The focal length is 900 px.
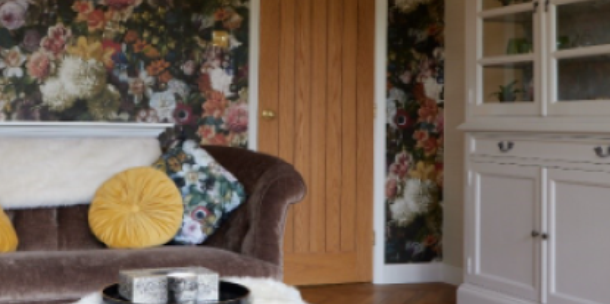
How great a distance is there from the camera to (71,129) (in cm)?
423

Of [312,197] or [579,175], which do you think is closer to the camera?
[579,175]

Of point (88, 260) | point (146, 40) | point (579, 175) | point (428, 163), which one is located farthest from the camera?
point (428, 163)

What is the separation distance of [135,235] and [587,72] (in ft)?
6.38

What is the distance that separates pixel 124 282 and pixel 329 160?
2589 millimetres

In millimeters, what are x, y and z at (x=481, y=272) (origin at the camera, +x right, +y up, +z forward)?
(824, -563, 4386)

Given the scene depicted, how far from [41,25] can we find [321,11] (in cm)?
155

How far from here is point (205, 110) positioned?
4.64 meters

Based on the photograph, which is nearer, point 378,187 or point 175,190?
point 175,190

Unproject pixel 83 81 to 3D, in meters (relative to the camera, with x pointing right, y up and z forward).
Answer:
(-1.09, 0.34, 4.33)

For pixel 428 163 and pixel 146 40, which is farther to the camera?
pixel 428 163

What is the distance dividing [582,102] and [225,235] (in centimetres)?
156

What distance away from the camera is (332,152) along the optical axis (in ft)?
16.5

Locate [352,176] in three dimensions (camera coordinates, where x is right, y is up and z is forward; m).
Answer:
(0.26, -0.14, 5.09)

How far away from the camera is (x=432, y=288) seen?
201 inches

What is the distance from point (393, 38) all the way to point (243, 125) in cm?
104

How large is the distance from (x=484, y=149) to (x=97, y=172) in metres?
1.82

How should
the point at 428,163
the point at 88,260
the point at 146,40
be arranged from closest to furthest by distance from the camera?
1. the point at 88,260
2. the point at 146,40
3. the point at 428,163

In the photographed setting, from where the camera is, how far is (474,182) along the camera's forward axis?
175 inches

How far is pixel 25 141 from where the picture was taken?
3.74m

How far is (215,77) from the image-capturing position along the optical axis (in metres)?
4.66

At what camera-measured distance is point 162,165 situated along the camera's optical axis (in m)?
3.82

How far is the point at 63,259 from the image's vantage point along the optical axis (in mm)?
3195
